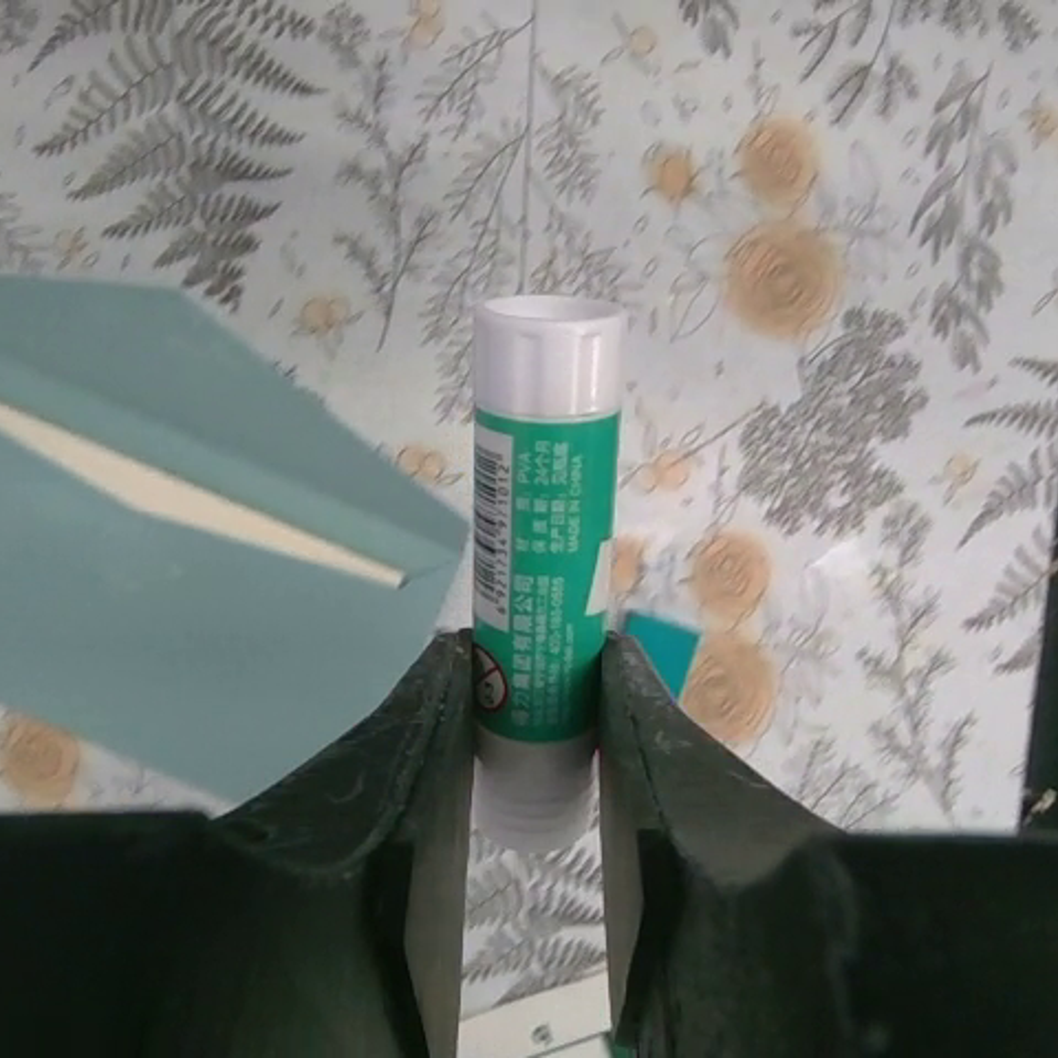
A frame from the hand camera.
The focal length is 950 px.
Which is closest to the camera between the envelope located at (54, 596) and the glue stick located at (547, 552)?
the glue stick

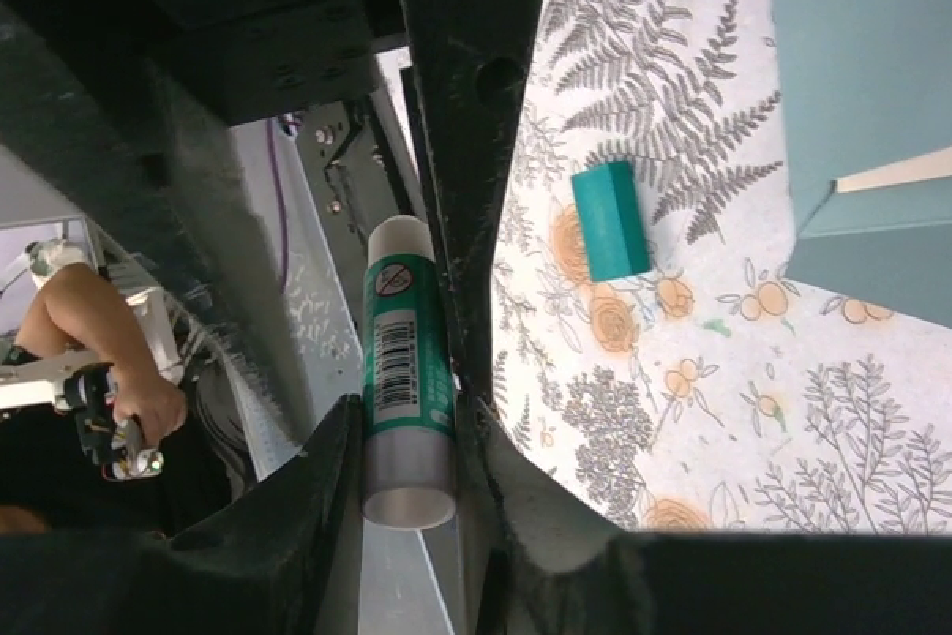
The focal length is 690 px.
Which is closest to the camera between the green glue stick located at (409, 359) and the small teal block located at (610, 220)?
the green glue stick

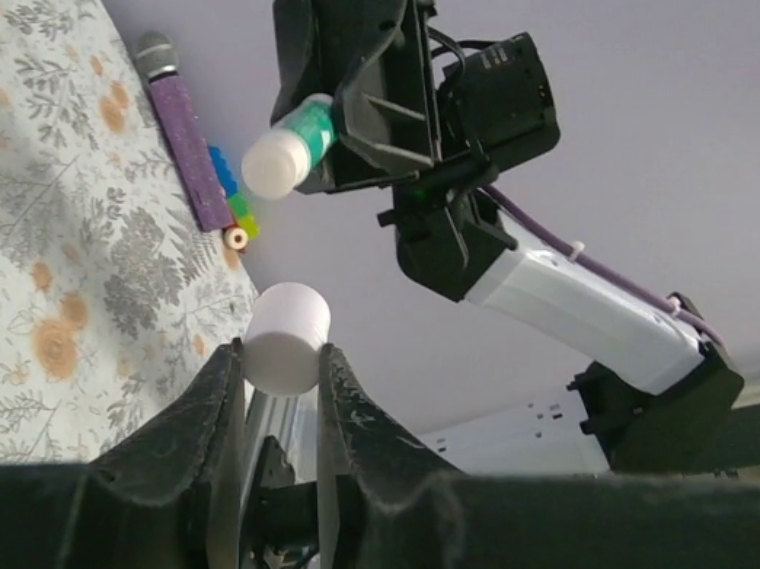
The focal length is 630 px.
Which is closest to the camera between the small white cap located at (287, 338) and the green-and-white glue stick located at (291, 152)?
the small white cap

